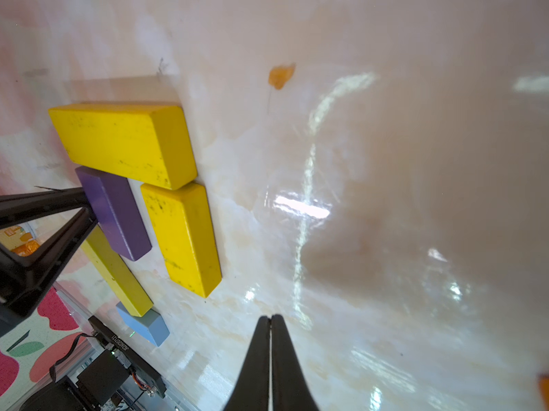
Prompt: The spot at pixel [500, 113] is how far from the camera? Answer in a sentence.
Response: The depth is 0.053 m.

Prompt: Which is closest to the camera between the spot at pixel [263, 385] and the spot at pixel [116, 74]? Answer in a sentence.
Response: The spot at pixel [263, 385] is nearer.

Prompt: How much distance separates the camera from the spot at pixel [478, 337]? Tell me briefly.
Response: Roughly 0.079 m from the viewpoint.

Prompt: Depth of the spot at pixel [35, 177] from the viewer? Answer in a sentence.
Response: I'd say 0.229 m.

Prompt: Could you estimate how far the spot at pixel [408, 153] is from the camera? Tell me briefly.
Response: Around 0.064 m.

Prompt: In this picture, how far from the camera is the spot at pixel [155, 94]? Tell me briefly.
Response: Close to 0.097 m.

